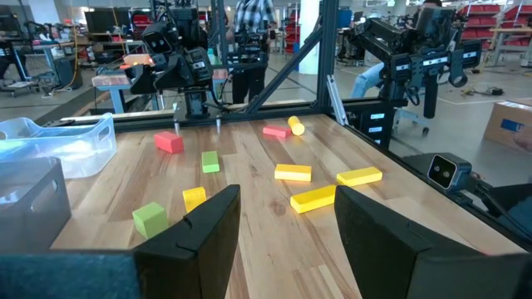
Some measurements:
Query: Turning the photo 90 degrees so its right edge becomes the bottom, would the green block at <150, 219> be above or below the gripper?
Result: Above
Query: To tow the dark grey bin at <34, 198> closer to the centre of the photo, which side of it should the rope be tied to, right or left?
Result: Right
